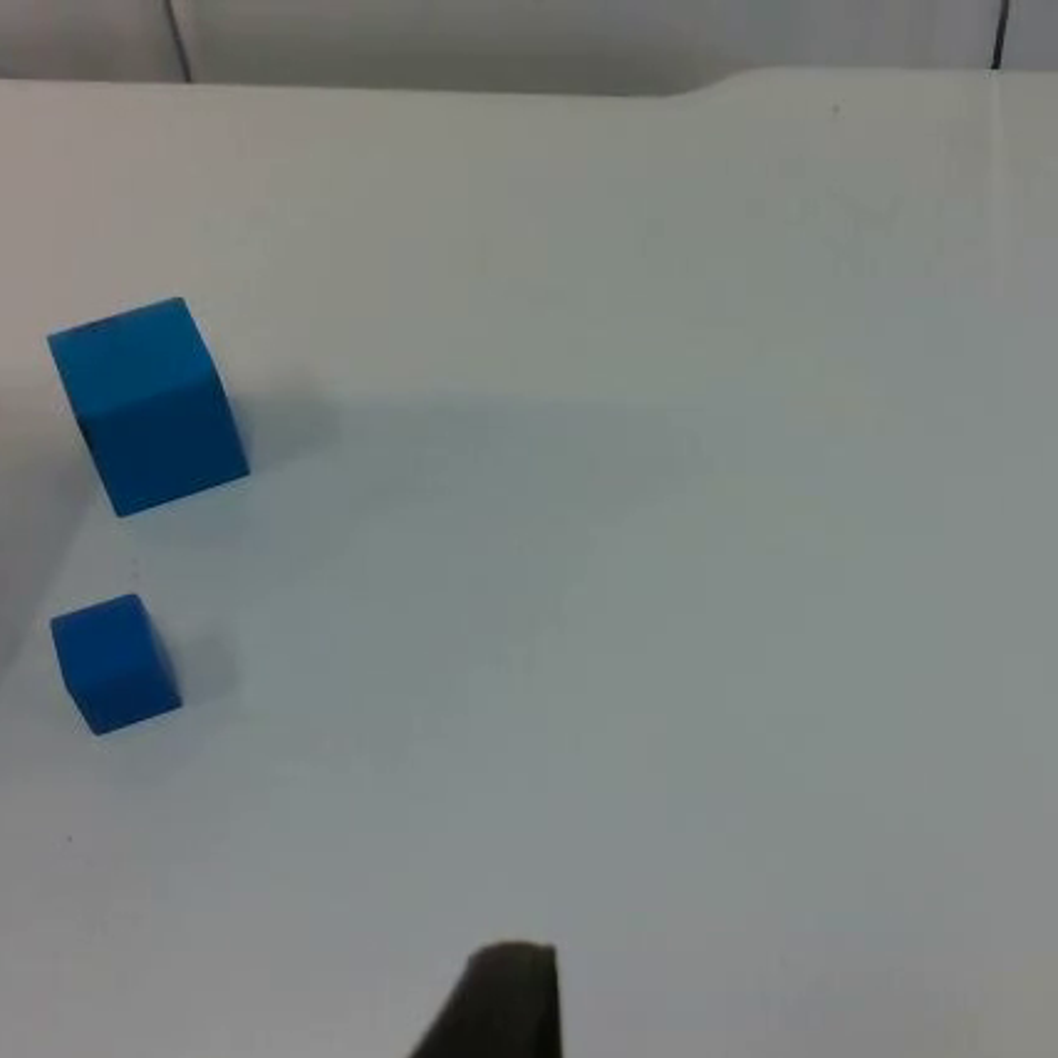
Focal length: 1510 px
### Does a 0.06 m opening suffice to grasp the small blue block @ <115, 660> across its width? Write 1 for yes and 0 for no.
1

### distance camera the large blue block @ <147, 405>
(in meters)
0.513 m

